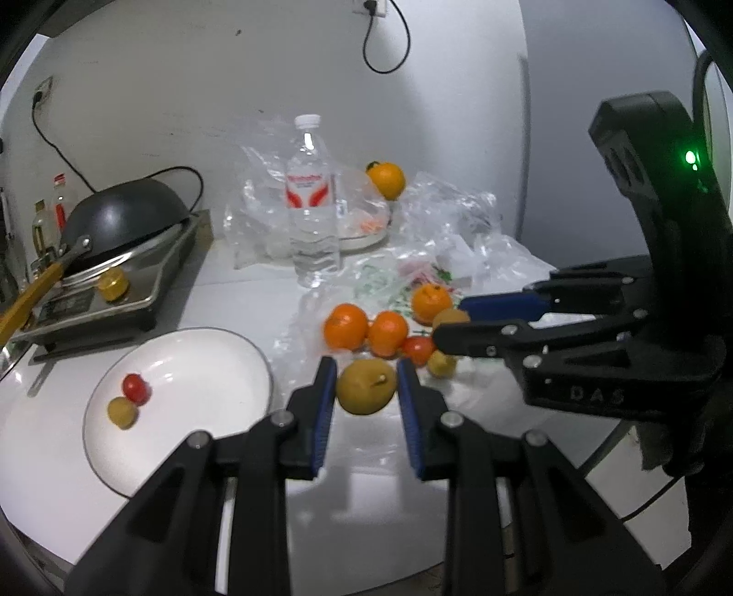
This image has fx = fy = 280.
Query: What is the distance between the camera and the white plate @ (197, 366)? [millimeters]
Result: Approx. 222 millimeters.
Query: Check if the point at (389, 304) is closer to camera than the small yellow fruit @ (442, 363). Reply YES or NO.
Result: NO.
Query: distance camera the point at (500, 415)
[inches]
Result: Approx. 7 inches.
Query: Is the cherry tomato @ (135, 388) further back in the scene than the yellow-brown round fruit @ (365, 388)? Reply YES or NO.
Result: YES.
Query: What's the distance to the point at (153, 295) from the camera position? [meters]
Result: Approx. 0.24 meters.
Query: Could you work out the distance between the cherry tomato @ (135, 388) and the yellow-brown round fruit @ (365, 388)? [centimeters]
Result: Approx. 21 centimeters.
